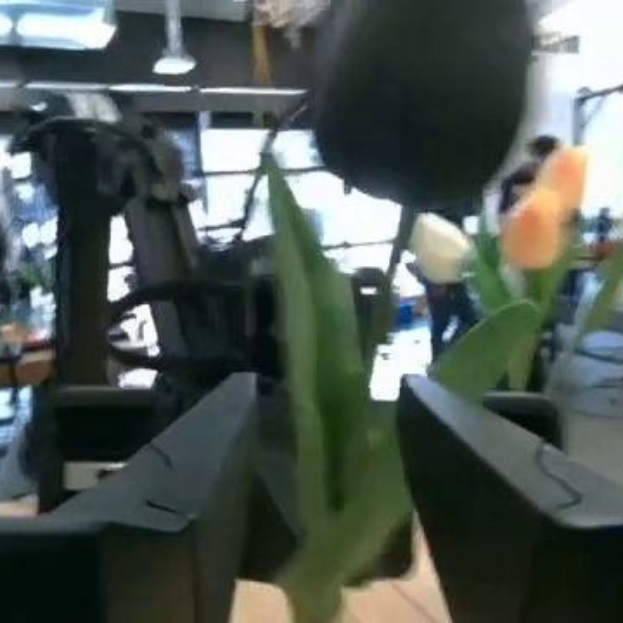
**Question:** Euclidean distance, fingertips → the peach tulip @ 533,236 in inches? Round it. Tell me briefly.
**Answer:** The peach tulip @ 533,236 is 10 inches away.

